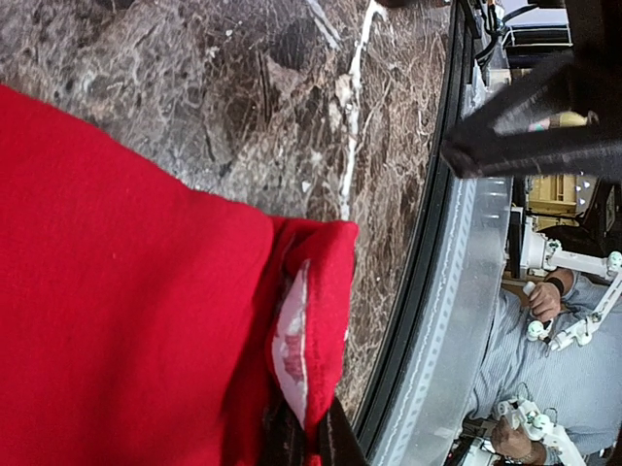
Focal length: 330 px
If I crop a thin strip at a time from the right side, which of the white patterned strip at (289, 354) or the socks at (126, 291) stays in the picture longer?
a. the socks
b. the white patterned strip
a.
If this image were rotated 180 degrees, on which side of the socks at (126, 291) would the white patterned strip at (289, 354) be, left or right?
a. left
b. right
a.
